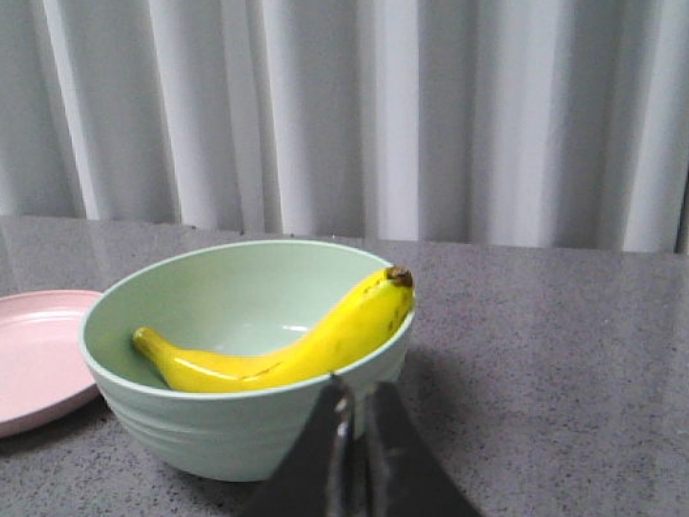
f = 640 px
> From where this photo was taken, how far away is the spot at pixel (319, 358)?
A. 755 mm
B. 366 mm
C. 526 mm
B
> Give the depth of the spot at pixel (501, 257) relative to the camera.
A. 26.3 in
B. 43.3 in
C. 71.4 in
A
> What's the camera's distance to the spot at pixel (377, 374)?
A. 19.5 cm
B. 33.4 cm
B
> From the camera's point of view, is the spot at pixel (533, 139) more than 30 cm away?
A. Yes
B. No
A
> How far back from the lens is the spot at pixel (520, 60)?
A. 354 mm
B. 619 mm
B
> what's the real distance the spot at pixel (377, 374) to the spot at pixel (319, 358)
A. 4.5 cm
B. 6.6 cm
A
